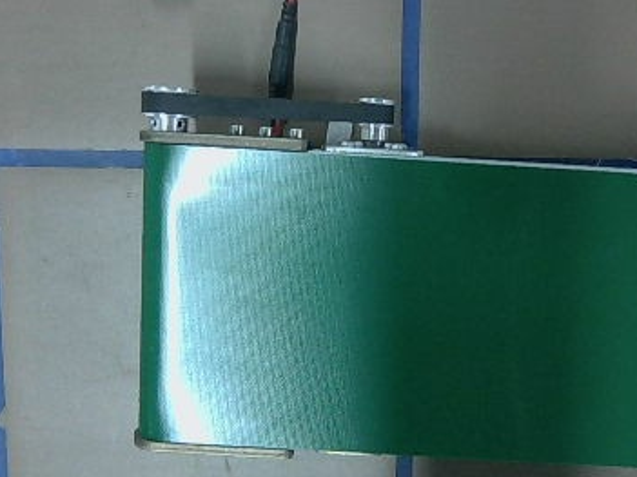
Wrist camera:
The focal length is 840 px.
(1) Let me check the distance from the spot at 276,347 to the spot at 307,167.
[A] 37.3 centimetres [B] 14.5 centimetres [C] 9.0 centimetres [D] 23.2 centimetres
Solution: [C] 9.0 centimetres
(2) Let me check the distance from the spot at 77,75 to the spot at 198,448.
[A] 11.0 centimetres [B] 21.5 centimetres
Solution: [B] 21.5 centimetres
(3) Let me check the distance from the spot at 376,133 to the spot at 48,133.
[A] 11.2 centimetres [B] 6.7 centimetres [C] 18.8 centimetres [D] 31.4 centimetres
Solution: [C] 18.8 centimetres
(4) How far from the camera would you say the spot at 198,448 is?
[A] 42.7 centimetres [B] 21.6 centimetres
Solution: [A] 42.7 centimetres
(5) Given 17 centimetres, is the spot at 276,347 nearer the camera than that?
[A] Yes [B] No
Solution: [B] No
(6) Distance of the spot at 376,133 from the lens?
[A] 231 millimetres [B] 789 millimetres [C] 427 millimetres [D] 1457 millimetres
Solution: [C] 427 millimetres
